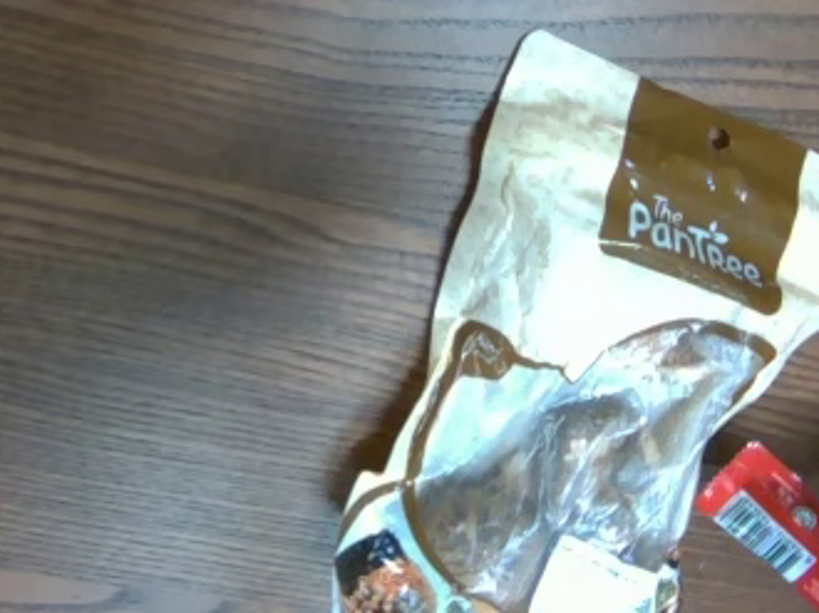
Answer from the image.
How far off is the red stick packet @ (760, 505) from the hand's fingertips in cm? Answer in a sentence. The gap between the jaw tips and the red stick packet @ (760, 505) is about 25.7 cm.
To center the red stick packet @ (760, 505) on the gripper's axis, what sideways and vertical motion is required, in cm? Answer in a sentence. The sideways and vertical offset from the gripper's axis to the red stick packet @ (760, 505) is 13.4 cm to the right and 15.9 cm down.
